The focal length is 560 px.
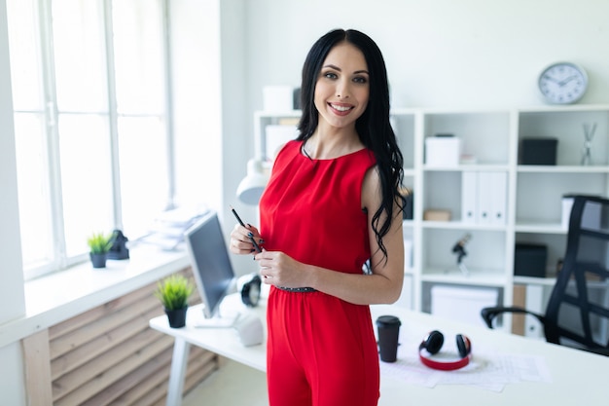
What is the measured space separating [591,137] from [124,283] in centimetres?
276

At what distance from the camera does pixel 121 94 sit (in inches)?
120

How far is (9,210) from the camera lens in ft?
6.40

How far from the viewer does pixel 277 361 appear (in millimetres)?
1490

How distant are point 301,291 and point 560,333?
160cm

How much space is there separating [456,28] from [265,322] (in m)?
2.24

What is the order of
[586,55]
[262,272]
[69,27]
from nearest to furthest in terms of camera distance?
[262,272]
[69,27]
[586,55]

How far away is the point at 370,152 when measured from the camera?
4.79ft

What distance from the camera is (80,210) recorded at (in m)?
2.78

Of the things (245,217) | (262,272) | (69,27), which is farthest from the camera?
(245,217)

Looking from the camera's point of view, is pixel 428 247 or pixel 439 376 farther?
pixel 428 247

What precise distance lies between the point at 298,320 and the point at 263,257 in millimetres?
194

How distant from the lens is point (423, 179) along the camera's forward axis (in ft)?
11.2

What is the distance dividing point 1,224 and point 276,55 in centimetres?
233

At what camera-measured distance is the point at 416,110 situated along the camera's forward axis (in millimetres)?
3297

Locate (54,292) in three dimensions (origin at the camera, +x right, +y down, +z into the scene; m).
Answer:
(-1.04, 0.37, 2.32)

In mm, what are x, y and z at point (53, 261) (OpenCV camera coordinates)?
(-1175, 274, 2615)

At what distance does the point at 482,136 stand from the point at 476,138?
0.12ft

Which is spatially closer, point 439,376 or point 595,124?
point 439,376

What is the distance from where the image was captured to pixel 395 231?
142cm

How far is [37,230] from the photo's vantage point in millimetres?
2529

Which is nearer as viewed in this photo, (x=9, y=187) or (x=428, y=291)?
(x=9, y=187)

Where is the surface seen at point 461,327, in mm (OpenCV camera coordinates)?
(619, 491, 2197)
